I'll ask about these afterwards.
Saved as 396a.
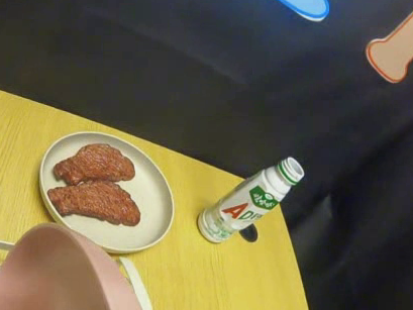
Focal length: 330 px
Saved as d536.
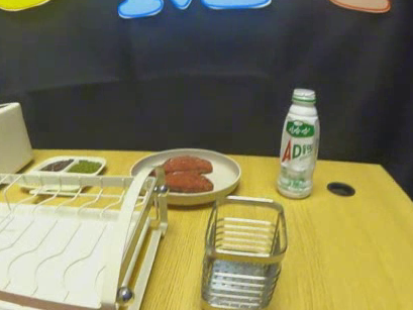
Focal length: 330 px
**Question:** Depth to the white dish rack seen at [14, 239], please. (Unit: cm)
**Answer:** 38.9 cm

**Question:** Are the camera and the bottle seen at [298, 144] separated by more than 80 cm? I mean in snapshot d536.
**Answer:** Nope

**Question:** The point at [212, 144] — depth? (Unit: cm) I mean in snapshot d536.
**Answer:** 74.6 cm

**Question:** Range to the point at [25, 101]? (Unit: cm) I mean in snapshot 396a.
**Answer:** 48.8 cm

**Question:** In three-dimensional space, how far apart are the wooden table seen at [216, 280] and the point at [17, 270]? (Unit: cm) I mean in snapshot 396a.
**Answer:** 31.9 cm

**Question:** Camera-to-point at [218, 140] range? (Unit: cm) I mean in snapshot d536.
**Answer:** 73.9 cm

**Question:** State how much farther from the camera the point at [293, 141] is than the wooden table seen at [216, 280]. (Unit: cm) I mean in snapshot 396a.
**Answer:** 23.5 cm

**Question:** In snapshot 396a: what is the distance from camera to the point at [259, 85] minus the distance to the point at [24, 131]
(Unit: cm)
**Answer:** 12.0 cm

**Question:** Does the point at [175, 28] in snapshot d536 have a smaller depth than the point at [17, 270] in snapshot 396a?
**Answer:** Nope

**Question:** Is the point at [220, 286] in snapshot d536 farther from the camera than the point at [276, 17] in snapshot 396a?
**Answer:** Nope

